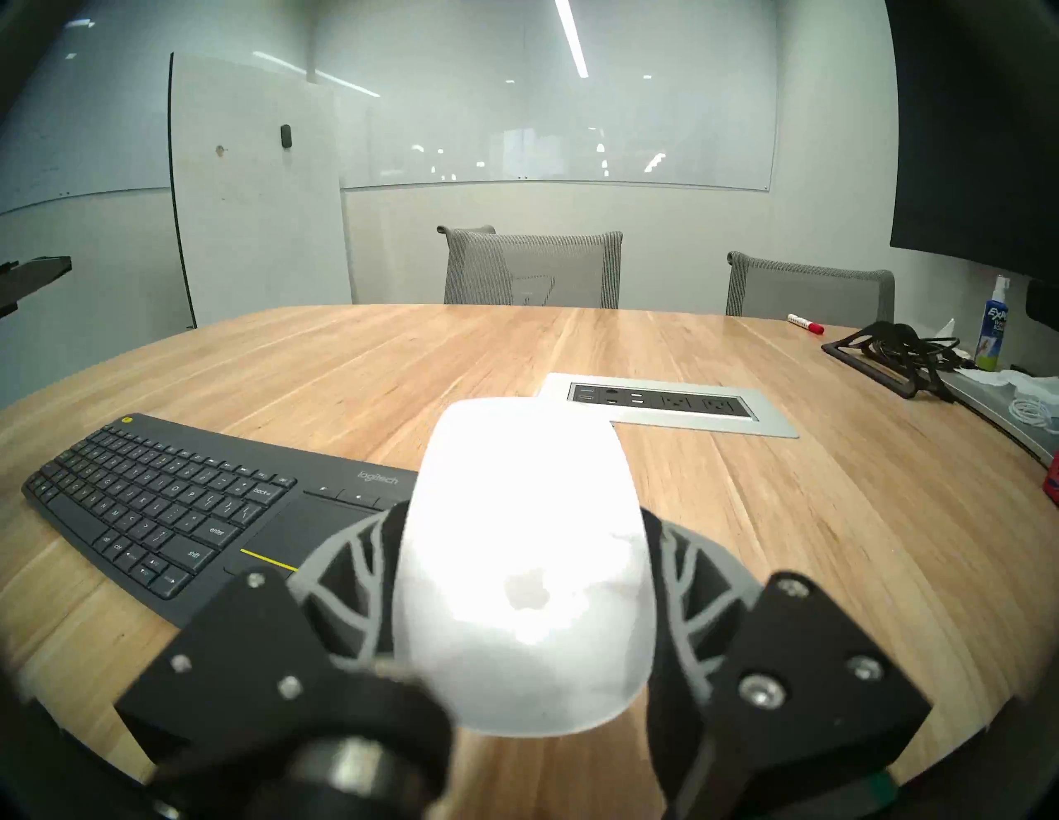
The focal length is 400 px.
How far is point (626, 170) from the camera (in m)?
2.351
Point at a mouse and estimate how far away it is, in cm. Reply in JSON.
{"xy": [523, 590], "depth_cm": 9.0}
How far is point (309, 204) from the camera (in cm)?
233.6
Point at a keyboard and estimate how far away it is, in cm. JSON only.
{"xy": [167, 505], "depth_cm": 21.3}
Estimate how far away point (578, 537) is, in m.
0.099
